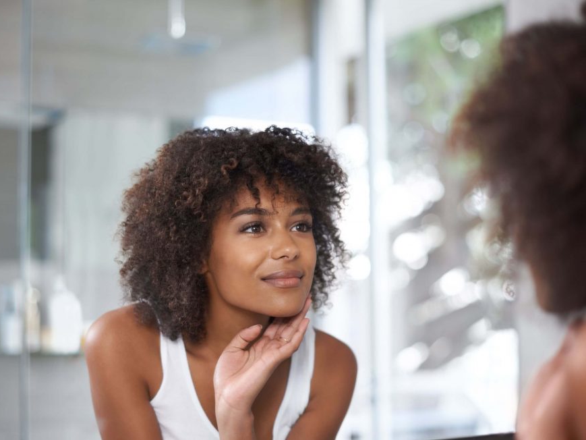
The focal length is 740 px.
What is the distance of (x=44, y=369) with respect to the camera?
5.60 ft

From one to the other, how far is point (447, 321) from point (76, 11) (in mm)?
2042

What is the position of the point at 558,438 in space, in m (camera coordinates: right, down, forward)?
(0.21, 0.17, 0.58)

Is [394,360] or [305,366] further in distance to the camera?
[394,360]

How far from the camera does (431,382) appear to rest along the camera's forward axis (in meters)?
3.19

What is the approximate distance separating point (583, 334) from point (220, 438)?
50 cm

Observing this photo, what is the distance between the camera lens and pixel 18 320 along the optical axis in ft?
5.73

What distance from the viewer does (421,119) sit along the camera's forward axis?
310 cm

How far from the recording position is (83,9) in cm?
192

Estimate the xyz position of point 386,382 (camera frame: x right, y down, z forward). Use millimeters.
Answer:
(314, 546, 2480)

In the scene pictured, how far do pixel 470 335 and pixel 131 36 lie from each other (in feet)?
6.30

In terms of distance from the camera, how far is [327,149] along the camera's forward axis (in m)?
1.07

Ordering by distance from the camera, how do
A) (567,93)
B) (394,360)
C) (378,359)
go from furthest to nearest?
(394,360), (378,359), (567,93)

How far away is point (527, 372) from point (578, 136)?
1.07 meters

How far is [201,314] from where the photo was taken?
1.01m

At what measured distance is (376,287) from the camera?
7.96 feet

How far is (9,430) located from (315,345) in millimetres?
901

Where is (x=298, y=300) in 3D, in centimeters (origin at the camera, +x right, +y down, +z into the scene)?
(1, 10, 96)

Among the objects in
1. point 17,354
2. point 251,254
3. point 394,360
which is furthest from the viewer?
point 394,360

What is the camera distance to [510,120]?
0.60 m

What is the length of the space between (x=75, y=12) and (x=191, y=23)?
34 centimetres

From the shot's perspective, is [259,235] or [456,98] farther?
[456,98]

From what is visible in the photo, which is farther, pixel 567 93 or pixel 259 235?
pixel 259 235
